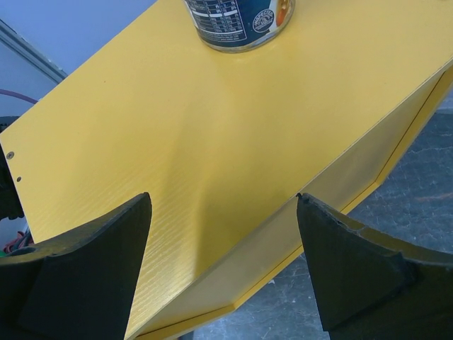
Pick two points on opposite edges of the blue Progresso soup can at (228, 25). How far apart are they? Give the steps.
Actual span ≈ 6.8 cm
Edges: (195, 25), (284, 25)
Span in pixels = 284 - 195 = 89 px
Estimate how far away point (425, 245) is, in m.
0.429
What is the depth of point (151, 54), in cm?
24.6
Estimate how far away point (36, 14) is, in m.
0.551
